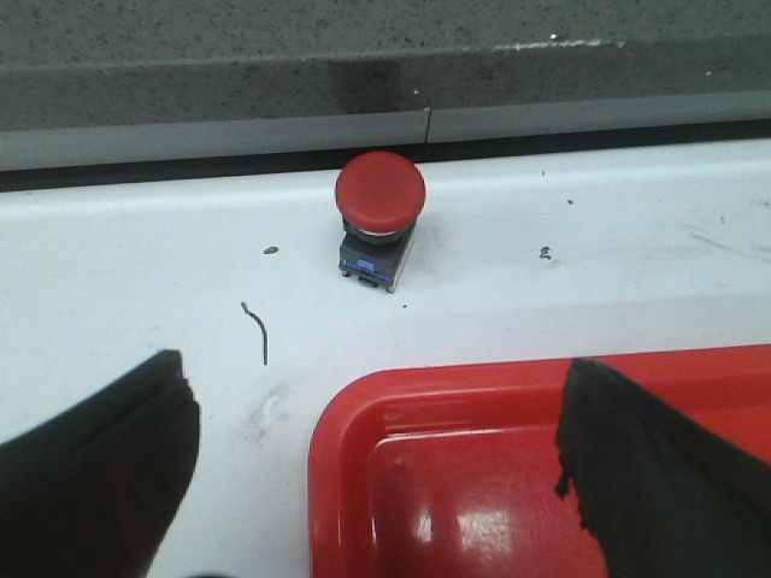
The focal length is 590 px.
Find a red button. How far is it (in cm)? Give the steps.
Pixel: (381, 187)
Opposite edges: (336, 192), (424, 192)
Span in pixels = 424 - 336 = 88 px
Actual span ≈ 3.6 cm
Distance from the camera = focal length * actual span / span in pixels = 590 * 3.6 / 88 = 24.1 cm
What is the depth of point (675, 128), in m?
0.349
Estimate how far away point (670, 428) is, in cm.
8.1
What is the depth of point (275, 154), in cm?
33.6
